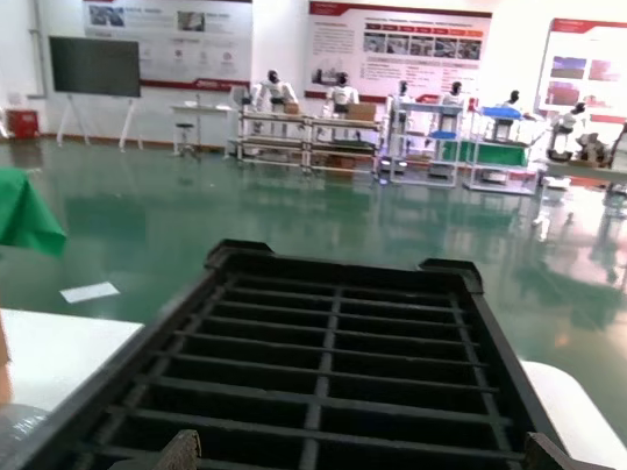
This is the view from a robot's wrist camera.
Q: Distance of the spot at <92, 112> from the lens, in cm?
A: 708.0 cm
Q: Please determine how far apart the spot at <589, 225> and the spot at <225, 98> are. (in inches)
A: 204.5 in
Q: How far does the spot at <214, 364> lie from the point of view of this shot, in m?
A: 0.403 m
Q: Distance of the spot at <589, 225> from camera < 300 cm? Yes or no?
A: no
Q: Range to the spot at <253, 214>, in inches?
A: 174.6 in
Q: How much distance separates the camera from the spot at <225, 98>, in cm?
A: 691.3 cm
